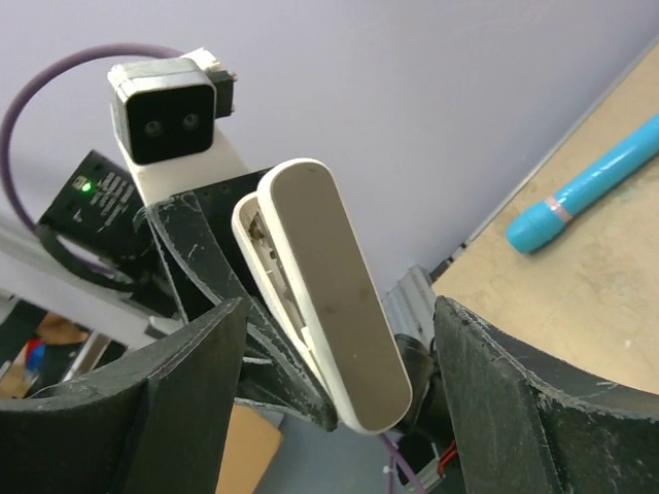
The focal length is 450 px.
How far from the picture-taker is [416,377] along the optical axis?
0.423 metres

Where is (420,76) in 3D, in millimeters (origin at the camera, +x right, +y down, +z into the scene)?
(125, -232, 609)

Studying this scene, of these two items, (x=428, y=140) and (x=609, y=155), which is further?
(x=428, y=140)

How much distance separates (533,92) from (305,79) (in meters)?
0.325

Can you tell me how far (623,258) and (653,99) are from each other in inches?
8.49

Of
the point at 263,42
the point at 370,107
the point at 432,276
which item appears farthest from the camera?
the point at 432,276

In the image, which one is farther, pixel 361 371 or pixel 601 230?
pixel 601 230

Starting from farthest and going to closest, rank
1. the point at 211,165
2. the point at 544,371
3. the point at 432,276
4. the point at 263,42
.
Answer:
1. the point at 432,276
2. the point at 263,42
3. the point at 211,165
4. the point at 544,371

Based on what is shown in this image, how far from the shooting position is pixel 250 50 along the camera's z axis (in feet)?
1.905

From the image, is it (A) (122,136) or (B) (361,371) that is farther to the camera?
(A) (122,136)

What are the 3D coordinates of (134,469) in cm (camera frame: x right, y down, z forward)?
(-3.2, 3.6, 7.3)

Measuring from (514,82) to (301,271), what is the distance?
0.590m

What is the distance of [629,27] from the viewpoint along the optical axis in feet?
1.955

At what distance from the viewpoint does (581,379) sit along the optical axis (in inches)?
3.04

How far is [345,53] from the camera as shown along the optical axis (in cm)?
58.9

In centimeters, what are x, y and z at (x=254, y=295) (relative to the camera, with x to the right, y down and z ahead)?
(-3.5, 2.3, 21.3)

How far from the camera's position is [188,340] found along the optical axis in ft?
0.339

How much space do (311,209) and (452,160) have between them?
1.832 feet

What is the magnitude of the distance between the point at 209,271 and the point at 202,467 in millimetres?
103

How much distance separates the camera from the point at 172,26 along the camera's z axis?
22.08 inches

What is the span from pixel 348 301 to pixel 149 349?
75mm

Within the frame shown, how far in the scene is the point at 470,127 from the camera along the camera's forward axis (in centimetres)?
64.6

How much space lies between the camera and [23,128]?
60.2cm
